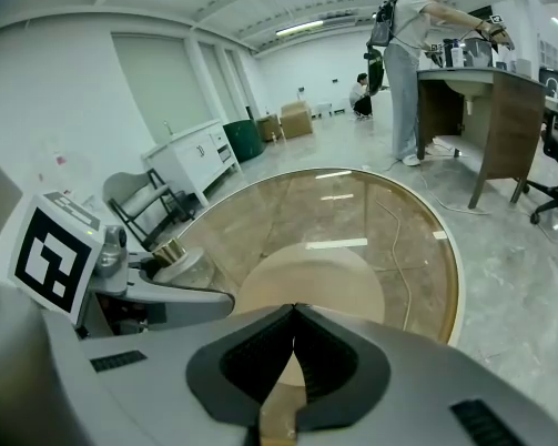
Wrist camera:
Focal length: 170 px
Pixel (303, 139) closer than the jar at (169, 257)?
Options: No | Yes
No
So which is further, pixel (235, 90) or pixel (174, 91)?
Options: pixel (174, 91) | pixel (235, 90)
pixel (235, 90)
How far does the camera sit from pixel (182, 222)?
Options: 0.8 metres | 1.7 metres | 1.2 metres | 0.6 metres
1.7 metres
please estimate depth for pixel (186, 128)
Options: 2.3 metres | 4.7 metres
2.3 metres
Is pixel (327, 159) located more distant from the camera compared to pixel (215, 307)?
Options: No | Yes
Yes
